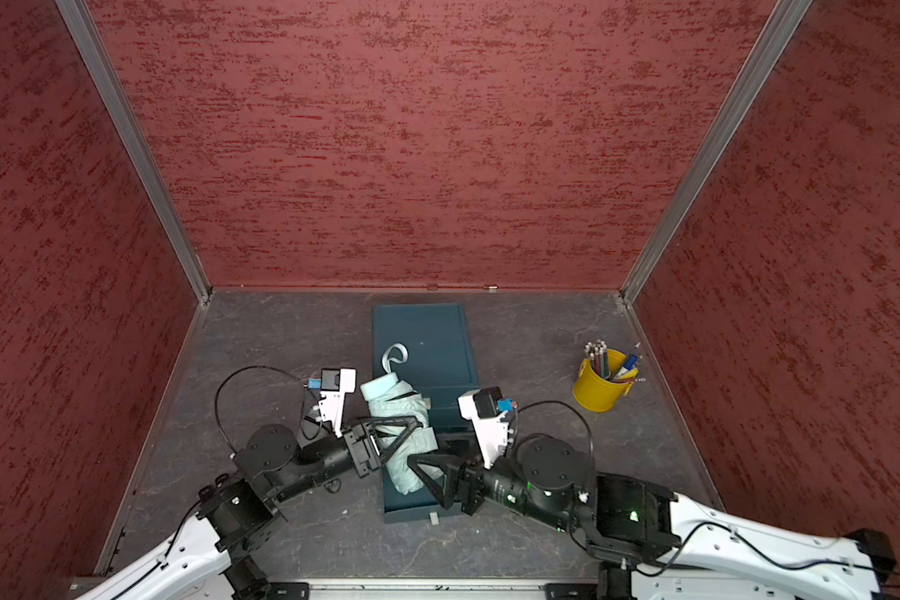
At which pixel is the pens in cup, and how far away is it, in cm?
(598, 350), 89.4 cm
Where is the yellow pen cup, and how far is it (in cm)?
(615, 359), 97.7 cm
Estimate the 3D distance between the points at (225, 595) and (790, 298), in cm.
102.2
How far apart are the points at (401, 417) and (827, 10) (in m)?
0.924
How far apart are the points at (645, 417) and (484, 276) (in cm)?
52.2
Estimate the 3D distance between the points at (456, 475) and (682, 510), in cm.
23.8
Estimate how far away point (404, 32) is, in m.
0.777
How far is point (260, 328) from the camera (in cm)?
114.9
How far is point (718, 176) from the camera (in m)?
0.940
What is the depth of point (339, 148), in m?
0.946
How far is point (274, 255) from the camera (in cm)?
118.9
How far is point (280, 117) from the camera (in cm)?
89.4
